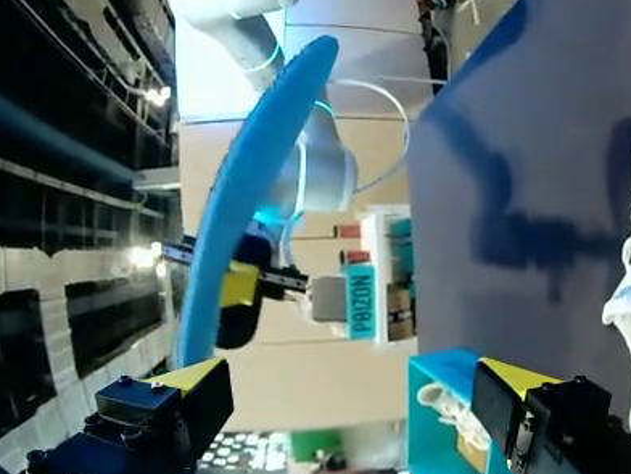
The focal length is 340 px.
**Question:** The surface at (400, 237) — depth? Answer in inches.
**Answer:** About 76.5 in.

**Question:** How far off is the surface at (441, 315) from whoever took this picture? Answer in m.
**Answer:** About 0.829 m.

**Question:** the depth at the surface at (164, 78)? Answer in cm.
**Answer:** About 649.1 cm.

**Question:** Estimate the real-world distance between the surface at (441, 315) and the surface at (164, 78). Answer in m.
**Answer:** About 7.741 m.

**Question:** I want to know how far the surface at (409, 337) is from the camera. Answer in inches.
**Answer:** About 71.7 in.

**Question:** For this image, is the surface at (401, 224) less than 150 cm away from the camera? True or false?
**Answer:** False.

